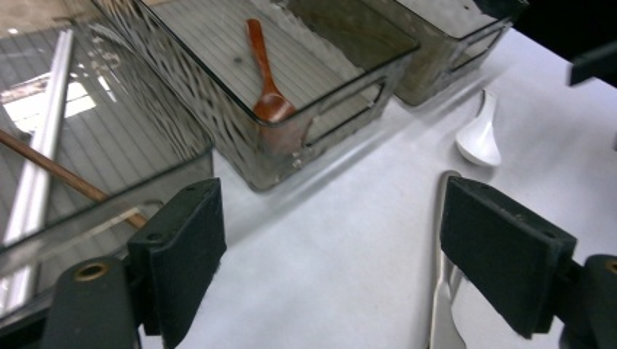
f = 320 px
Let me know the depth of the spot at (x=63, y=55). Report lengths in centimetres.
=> 26.1 centimetres
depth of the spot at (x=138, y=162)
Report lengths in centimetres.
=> 22.4 centimetres
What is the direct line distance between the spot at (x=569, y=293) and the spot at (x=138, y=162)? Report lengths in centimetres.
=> 23.9 centimetres
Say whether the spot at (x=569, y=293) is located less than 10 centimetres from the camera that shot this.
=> Yes
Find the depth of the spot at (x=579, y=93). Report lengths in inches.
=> 15.3 inches
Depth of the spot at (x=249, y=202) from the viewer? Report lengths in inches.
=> 8.8 inches
